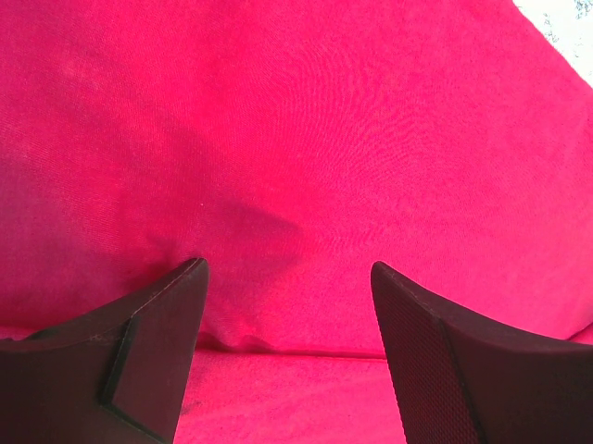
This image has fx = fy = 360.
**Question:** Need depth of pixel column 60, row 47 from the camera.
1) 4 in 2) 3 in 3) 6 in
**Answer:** 1)

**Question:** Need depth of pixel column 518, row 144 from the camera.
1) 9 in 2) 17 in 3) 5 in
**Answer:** 1)

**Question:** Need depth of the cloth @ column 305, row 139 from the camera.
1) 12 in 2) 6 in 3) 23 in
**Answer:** 2)

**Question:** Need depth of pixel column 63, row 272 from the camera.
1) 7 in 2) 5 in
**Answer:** 2)

